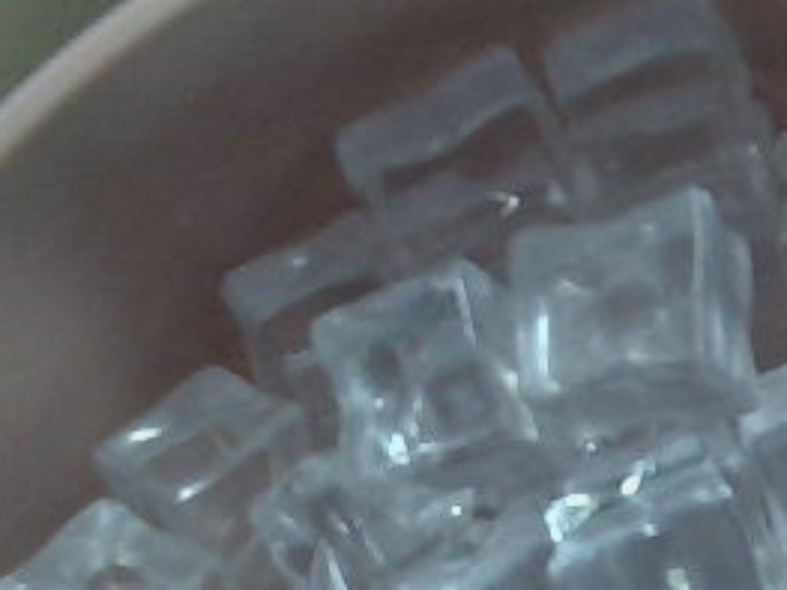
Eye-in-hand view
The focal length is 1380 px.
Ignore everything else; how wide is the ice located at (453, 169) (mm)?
24 mm.
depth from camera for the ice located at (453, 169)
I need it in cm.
16.2 cm.
